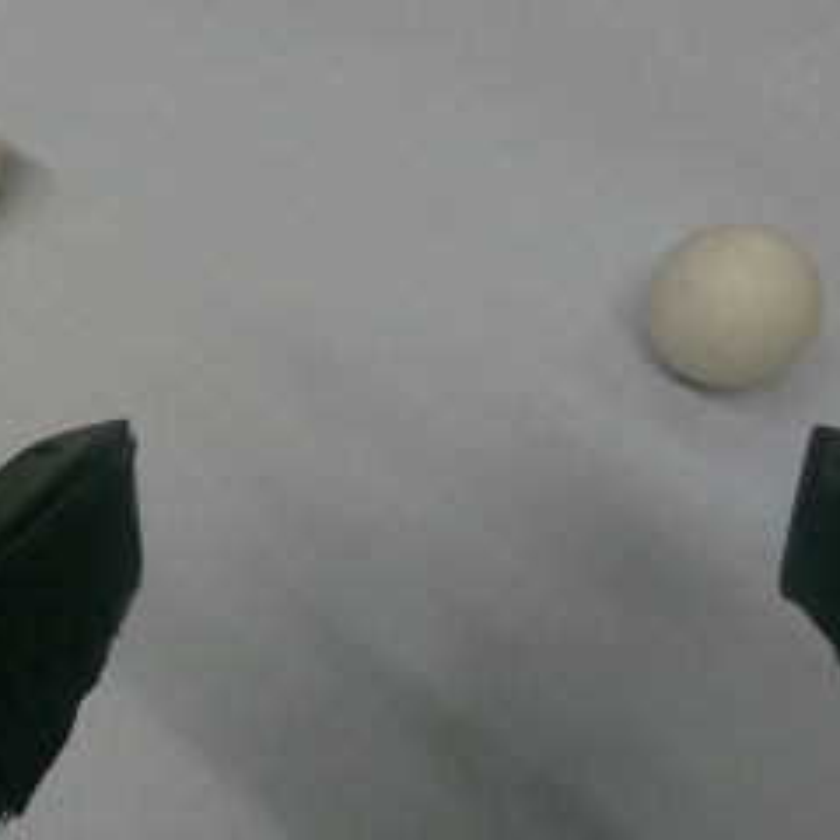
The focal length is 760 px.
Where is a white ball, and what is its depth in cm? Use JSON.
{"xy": [736, 285], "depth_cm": 17.2}
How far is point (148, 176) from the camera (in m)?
0.251
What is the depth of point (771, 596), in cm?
17.3
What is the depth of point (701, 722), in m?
0.160
